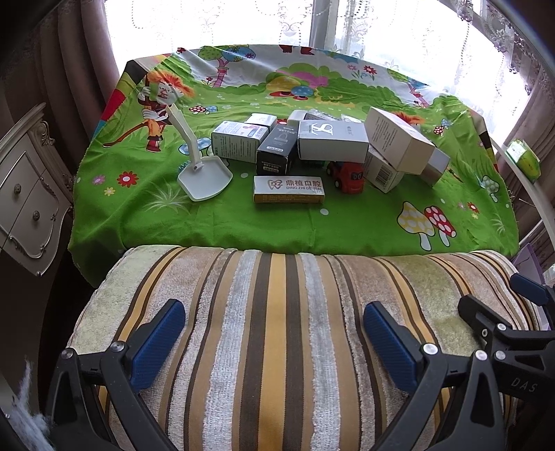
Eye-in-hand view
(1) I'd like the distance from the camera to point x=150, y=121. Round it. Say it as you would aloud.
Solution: thirty-one centimetres
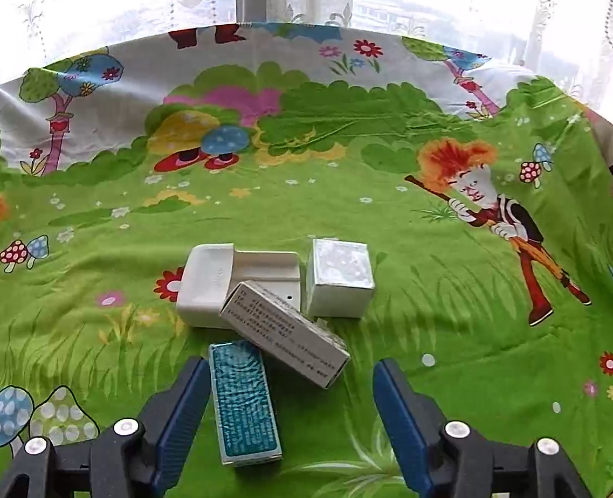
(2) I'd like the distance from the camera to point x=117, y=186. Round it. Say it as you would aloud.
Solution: thirty-two centimetres
